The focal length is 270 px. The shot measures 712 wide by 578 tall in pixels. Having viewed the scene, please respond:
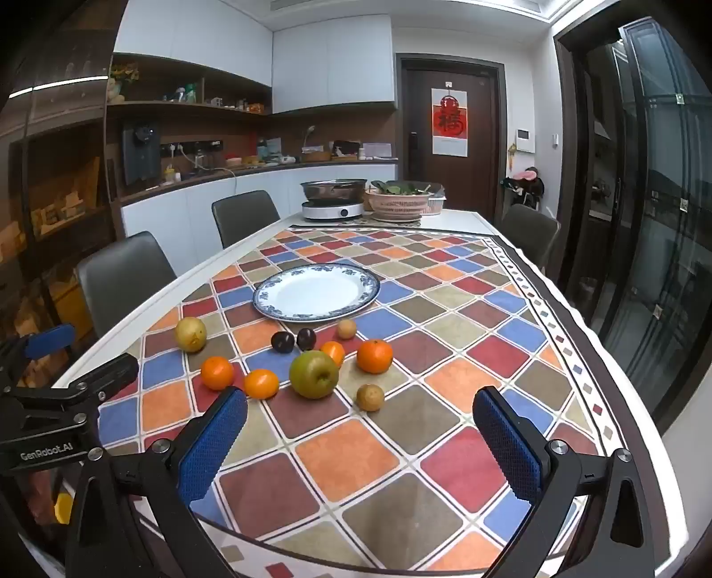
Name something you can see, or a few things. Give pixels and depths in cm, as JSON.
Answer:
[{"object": "round fruits", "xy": [314, 374], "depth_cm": 24.9}, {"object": "blue-rimmed white plate", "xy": [316, 291], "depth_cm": 47.3}]

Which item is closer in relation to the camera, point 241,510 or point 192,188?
point 241,510

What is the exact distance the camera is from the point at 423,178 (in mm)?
2292

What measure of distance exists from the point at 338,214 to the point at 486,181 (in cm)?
194.7

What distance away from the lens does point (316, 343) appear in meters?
0.349

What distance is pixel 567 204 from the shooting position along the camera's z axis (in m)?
1.431

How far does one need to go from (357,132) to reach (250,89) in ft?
3.294

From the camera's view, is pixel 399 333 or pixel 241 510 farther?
pixel 399 333

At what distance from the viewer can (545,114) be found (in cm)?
140.1

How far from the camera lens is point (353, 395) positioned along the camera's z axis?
272 millimetres

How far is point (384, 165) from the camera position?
1.916m

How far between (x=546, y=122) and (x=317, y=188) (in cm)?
199.1

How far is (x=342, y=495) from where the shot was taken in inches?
6.89

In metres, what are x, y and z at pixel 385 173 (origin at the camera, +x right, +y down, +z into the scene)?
(0.195, -1.032, 1.942)

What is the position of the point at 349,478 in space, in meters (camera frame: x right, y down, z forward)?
(-0.009, 0.138, 0.189)

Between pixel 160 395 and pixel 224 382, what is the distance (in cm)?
9.9

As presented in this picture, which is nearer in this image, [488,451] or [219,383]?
[488,451]

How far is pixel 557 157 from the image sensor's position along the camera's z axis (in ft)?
4.595
